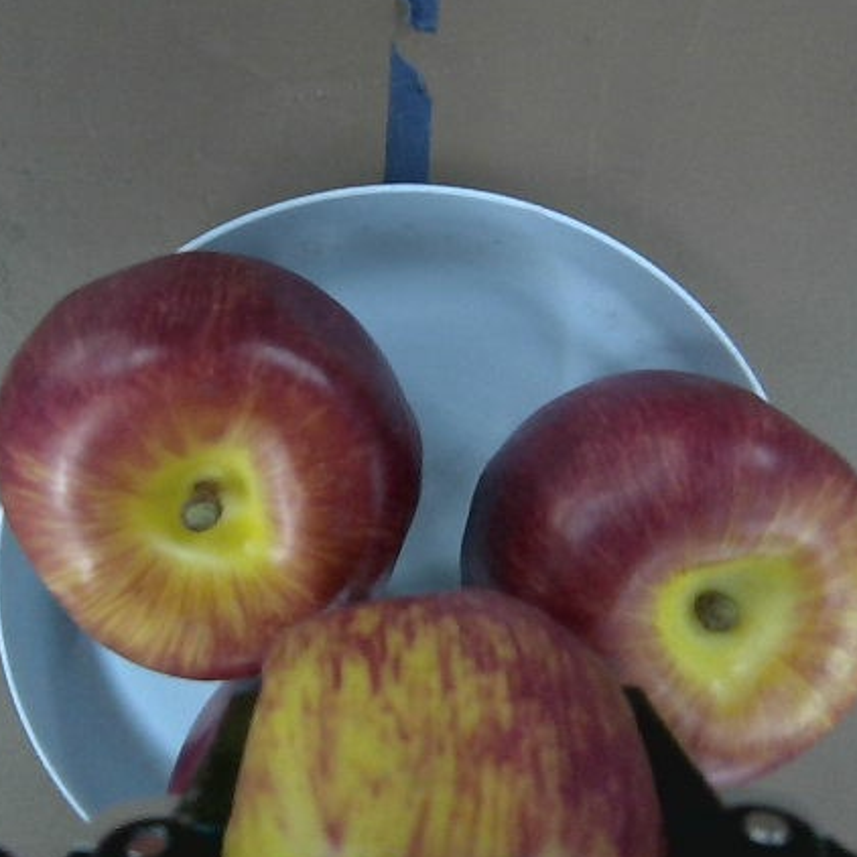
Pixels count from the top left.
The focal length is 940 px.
The TCP reaches the apple at (658, 508) after a tool-frame translation of 4 cm to the right, 4 cm up and 0 cm forward.
